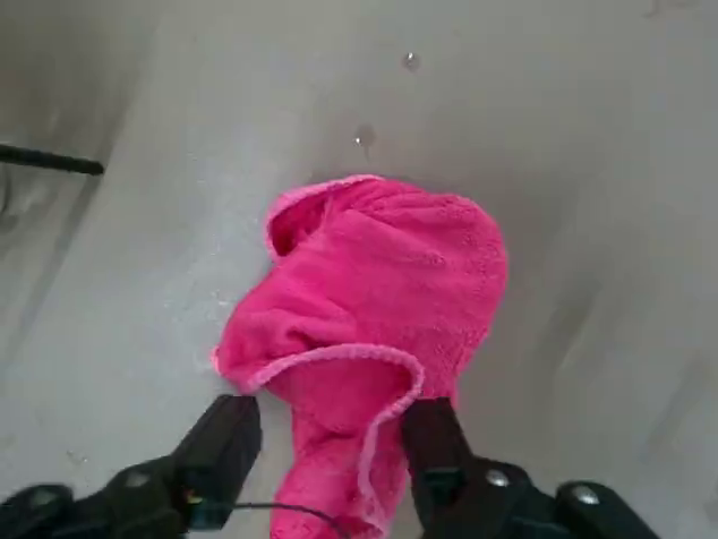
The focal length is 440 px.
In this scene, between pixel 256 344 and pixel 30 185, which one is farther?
pixel 30 185

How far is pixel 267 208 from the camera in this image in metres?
0.188

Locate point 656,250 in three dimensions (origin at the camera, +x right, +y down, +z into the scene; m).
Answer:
(0.138, -0.009, 0.200)

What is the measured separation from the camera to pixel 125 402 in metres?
0.197

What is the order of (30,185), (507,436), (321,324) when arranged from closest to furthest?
1. (321,324)
2. (30,185)
3. (507,436)

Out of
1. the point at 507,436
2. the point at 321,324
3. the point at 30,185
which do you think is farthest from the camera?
the point at 507,436

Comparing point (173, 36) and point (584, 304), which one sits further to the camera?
point (584, 304)

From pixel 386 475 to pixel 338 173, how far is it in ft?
0.405

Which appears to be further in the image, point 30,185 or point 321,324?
point 30,185

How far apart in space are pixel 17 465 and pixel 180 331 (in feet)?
0.323

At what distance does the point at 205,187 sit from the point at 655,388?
0.754 ft

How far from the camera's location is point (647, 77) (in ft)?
0.619

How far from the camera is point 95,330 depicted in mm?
192

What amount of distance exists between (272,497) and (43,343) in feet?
0.409

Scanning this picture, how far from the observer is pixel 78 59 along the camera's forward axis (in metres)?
0.176

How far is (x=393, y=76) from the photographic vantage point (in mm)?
183

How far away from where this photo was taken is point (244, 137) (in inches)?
7.24

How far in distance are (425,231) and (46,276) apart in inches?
6.36

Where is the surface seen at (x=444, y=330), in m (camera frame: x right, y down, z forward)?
(0.032, 0.023, 0.163)

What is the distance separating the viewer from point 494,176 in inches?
7.53

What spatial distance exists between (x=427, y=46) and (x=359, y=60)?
0.029 m

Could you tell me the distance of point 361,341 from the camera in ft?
0.529

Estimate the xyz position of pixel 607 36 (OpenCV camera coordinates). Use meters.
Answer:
(0.106, -0.100, 0.185)
